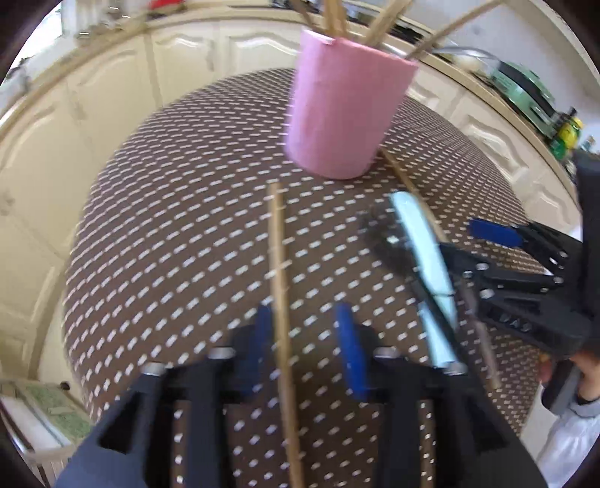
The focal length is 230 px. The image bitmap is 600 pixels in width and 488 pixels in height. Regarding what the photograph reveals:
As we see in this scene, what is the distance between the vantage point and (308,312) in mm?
130

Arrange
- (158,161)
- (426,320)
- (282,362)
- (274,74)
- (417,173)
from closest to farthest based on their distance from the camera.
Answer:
(282,362)
(426,320)
(158,161)
(417,173)
(274,74)

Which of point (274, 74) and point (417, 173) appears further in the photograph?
point (274, 74)

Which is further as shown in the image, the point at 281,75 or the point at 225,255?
the point at 281,75

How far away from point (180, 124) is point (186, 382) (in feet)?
0.761

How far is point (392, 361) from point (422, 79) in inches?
27.91

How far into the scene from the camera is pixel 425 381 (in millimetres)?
65

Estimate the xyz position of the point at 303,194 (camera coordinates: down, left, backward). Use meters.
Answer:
(-0.042, -0.002, -0.168)

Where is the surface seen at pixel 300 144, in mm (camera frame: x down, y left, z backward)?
(-76, 1, -152)

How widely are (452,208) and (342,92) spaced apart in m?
0.163

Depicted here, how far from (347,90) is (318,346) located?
0.145 m

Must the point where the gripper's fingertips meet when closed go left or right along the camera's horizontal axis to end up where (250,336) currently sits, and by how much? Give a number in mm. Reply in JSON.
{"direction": "left", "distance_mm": 21}

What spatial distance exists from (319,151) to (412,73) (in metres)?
0.087

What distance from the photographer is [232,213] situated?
5.97 inches

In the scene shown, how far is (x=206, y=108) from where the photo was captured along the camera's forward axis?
8.03 inches

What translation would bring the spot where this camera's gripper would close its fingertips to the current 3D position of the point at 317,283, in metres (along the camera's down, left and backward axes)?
(-0.015, -0.010, -0.009)

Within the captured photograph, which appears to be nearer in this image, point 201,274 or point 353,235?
point 201,274

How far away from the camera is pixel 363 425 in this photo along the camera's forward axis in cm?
10.3

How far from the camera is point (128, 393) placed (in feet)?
0.165

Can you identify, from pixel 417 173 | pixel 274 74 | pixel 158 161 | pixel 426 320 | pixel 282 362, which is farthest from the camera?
pixel 274 74

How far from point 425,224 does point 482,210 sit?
0.127m

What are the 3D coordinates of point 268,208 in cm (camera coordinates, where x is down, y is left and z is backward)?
(-3.0, 2.3, -15.8)

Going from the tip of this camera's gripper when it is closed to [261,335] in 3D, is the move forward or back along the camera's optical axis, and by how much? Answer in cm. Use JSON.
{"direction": "back", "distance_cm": 4.0}

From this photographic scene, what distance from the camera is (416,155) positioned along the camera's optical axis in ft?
0.725

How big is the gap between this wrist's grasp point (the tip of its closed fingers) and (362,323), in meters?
0.038

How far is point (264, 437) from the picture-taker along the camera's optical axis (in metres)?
0.094

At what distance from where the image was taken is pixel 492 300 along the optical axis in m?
0.096
